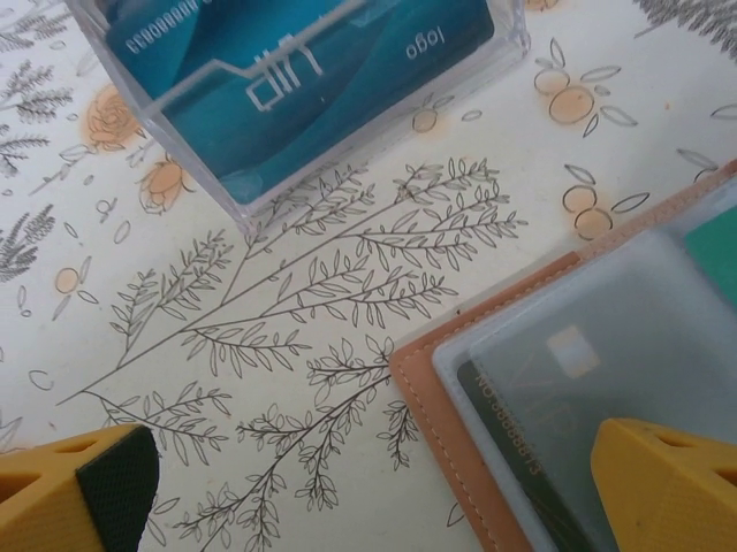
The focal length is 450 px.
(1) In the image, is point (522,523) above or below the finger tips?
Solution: below
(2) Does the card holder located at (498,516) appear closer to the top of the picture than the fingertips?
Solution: no
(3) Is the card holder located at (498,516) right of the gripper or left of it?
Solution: right
